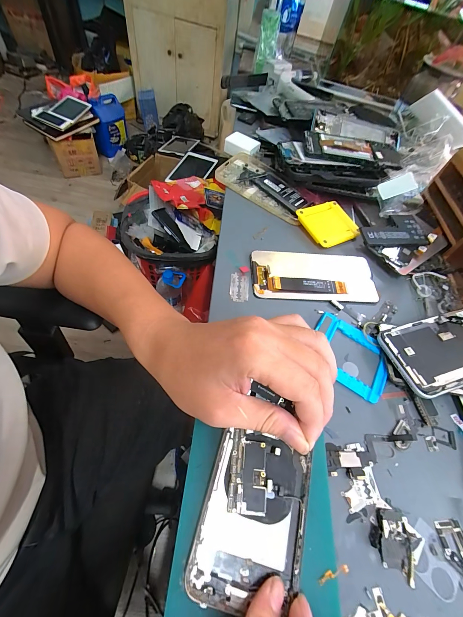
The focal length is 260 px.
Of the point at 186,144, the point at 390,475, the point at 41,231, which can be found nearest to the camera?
the point at 390,475

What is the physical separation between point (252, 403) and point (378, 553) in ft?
0.474

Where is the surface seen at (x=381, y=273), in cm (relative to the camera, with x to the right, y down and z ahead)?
(20.4, -4.8, 34.9)

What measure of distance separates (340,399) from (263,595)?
152 mm

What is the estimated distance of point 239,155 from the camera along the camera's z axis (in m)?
0.425

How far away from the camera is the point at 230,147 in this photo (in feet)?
1.433

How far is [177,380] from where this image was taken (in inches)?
7.40

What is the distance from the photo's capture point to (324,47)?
0.740 m

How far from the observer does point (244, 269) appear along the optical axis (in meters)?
0.314

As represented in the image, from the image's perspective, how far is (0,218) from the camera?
232mm

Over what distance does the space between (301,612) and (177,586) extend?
7.3cm

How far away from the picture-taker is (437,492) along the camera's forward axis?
0.216 meters

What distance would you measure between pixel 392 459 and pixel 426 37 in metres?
0.959

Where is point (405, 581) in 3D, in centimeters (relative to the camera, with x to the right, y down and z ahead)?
(12.3, 19.4, 18.2)

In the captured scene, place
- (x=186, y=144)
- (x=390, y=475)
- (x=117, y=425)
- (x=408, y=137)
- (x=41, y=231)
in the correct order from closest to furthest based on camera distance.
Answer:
(x=390, y=475) < (x=41, y=231) < (x=117, y=425) < (x=408, y=137) < (x=186, y=144)

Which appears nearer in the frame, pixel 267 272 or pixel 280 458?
pixel 280 458

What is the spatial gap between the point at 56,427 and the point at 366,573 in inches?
16.00

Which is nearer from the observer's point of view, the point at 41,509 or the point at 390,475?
the point at 390,475

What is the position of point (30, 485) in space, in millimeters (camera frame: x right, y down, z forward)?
(-240, 212, 307)

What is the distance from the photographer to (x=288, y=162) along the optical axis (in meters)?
0.387

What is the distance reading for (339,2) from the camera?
2.188 ft

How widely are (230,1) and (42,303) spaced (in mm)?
1815

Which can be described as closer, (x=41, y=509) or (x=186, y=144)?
(x=41, y=509)
